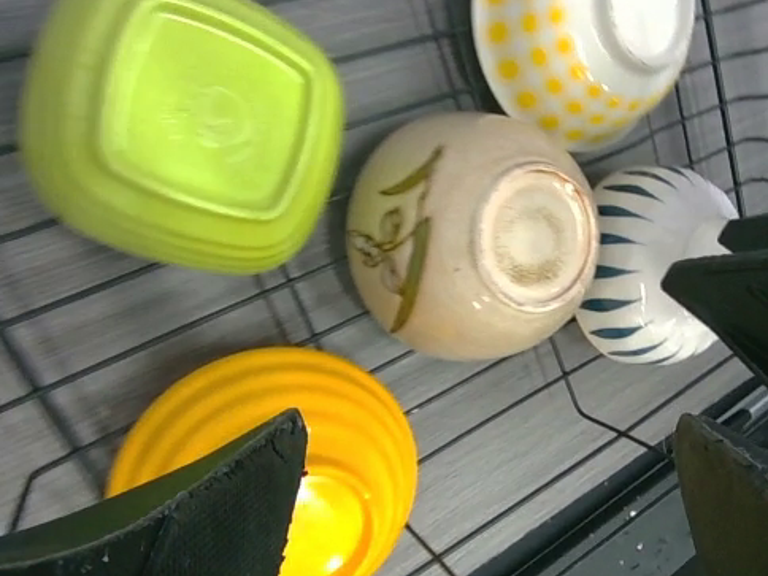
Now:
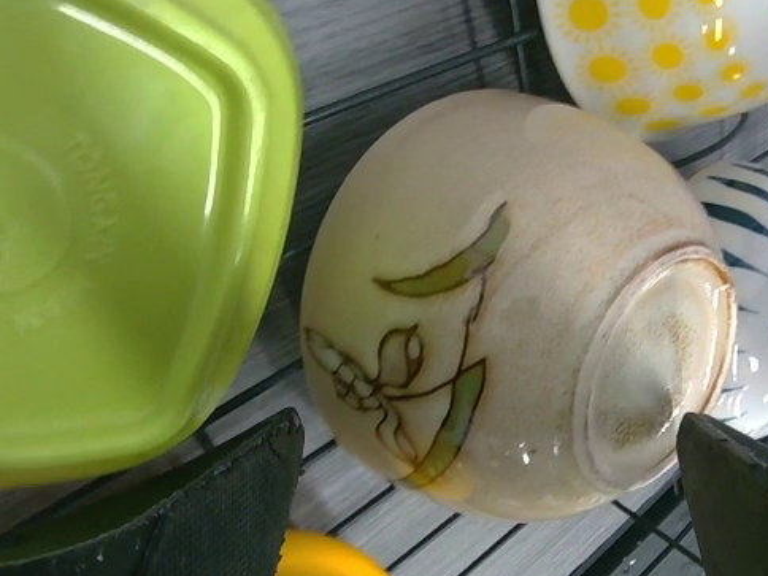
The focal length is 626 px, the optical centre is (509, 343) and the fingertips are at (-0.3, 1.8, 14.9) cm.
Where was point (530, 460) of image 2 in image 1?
[457, 275]
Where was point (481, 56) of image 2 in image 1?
[455, 94]
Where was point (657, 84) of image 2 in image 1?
[555, 105]
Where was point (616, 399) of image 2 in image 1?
[508, 248]
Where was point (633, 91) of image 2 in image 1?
[544, 111]
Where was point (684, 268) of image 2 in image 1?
[543, 177]
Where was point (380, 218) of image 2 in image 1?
[382, 163]
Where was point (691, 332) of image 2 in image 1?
[561, 222]
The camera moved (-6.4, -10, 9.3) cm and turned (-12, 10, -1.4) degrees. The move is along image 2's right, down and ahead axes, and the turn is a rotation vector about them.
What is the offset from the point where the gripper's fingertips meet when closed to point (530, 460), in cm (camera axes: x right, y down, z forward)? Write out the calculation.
Match in image 1: (457, 275)
Lens distortion: small
Corrected for the turn = (457, 275) rotated by (12, -10, 1.4) degrees = (342, 130)
Parallax in y = 130 - 460 = -330 px
Pixels from centre = 130 - 343 = -213 px
Depth = (focal length · move down - pixels from centre · move ahead) / parallax = (626 · (-10) - (-213) · 9.3) / (-330) = (-6260 - (-1980.9)) / (-330) = -4279.1 / (-330) = 13.0 cm
Right of the camera = (x - centre x) · depth / focal length = (530 - 509) · 13.0 / 626 = 0.4 cm
Down from the camera = (y - centre y) · depth / focal length = (460 - 343) · 13.0 / 626 = 2.4 cm
From the fingertips = (right, down, depth) - fingertips = (0.4, 2.4, 13.0) - (-0.3, 1.8, 14.9) = (0.7, 0.6, -1.9) cm
Is that point where the fingertips would close? maybe
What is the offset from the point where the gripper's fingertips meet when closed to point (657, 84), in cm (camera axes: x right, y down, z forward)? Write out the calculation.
Match in image 1: (555, 105)
Lens distortion: small
Corrected for the turn = (555, 105) rotated by (12, -10, 1.4) degrees = (452, -61)
Parallax in x = 452 - 657 = -205 px
Pixels from centre = 452 - 509 = -57 px
Depth = (focal length · move right - pixels from centre · move ahead) / parallax = (626 · (-6.4) - (-57) · 9.3) / (-205) = (-4006.4 - (-530.1)) / (-205) = -3476.3 / (-205) = 17.0 cm
Right of the camera = (x - centre x) · depth / focal length = (657 - 509) · 17.0 / 626 = 4.0 cm
Down from the camera = (y - centre y) · depth / focal length = (84 - 343) · 17.0 / 626 = -7.0 cm
From the fingertips = (right, down, depth) - fingertips = (4.0, -7.0, 17.0) - (-0.3, 1.8, 14.9) = (4.3, -8.8, 2.1) cm
Is that point where the fingertips would close? no
